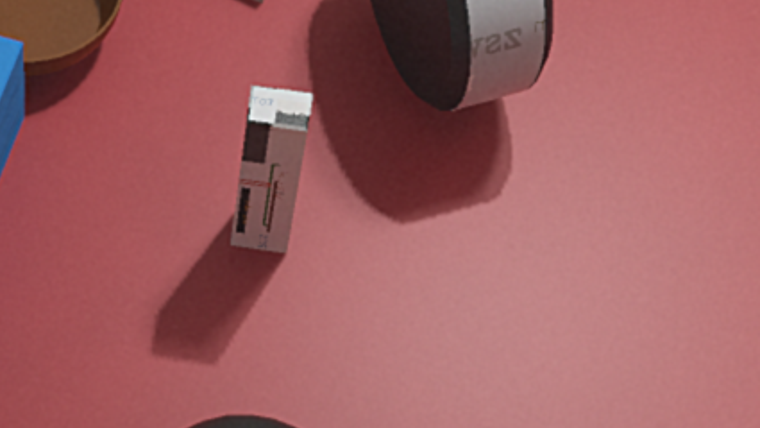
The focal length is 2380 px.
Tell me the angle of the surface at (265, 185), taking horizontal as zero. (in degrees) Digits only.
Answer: 90
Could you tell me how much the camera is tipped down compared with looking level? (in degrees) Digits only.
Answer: 58
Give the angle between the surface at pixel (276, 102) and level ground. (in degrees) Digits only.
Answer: 0
